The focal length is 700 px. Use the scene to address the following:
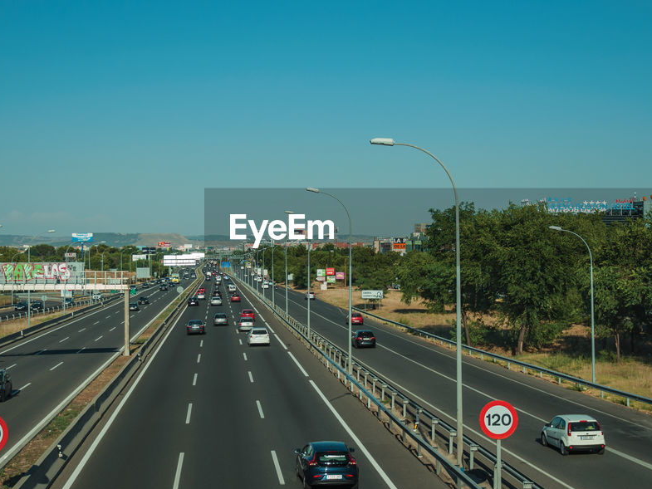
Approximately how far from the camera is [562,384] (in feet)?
121

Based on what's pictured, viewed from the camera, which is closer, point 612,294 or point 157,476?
point 157,476

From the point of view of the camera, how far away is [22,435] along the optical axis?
24.3 metres

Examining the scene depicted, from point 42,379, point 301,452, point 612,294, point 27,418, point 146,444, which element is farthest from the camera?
point 612,294

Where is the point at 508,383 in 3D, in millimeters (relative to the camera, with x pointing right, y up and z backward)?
(9888, -7493, -37499)

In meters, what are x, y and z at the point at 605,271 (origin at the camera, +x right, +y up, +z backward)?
(20.89, -2.00, -51.19)

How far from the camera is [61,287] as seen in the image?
61605 mm

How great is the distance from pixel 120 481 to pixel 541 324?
4361 centimetres

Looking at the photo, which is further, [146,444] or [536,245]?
[536,245]

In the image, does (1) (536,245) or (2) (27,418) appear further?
(1) (536,245)

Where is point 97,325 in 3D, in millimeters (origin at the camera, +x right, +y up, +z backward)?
(-24756, -8752, -77908)

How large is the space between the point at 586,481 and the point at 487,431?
5152 mm

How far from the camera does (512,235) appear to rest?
56.1m

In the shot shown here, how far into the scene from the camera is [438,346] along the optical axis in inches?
2237

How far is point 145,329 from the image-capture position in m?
66.7

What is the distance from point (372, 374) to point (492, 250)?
75.2 feet

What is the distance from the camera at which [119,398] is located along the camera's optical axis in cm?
3176

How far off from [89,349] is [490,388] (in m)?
32.7

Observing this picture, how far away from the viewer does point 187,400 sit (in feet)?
102

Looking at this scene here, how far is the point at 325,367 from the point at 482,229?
24.8 meters

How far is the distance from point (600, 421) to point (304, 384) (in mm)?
14636

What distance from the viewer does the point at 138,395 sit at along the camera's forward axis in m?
32.4

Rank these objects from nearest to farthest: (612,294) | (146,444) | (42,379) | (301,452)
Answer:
(301,452), (146,444), (42,379), (612,294)
